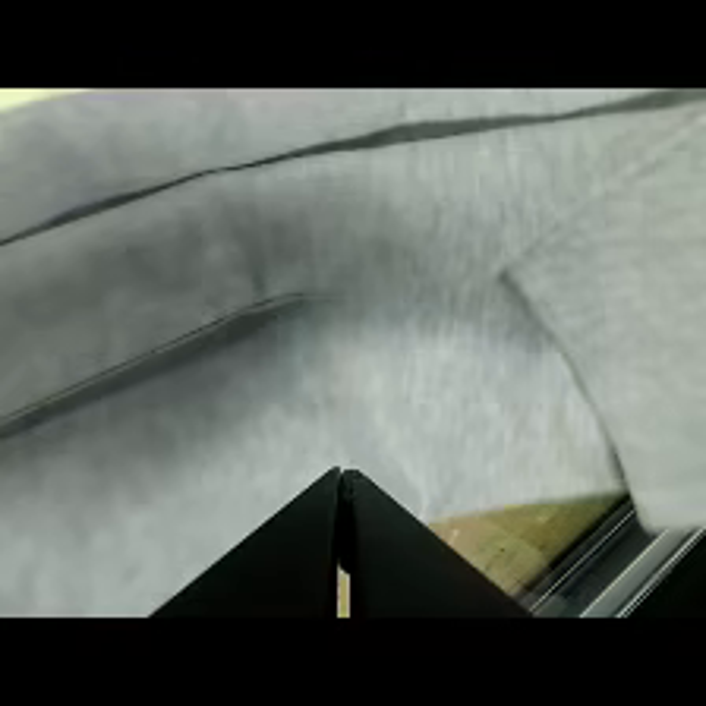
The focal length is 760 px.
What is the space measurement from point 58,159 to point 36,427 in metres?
0.071

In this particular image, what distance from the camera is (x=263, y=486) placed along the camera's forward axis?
0.864 feet

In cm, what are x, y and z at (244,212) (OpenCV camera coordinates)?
(-2.5, -4.5, 22.2)

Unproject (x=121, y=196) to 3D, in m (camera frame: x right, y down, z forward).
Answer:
(-0.054, -0.044, 0.198)

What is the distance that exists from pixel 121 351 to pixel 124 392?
0.013 m

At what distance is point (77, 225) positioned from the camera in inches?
7.63

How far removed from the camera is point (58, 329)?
20.0 cm

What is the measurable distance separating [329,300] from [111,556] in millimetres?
107

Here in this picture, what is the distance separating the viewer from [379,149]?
0.248 m

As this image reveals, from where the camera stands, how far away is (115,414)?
0.218 metres

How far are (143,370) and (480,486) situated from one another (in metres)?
0.182

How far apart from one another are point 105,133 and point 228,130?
3.5 cm

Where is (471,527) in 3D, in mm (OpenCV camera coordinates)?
(66, 76, 353)

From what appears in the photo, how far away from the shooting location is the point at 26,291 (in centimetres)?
19.2

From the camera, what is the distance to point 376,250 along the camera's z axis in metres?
0.261

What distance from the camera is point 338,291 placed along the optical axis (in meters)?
0.256

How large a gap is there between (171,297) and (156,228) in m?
0.021

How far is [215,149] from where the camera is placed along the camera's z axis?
21.0 centimetres
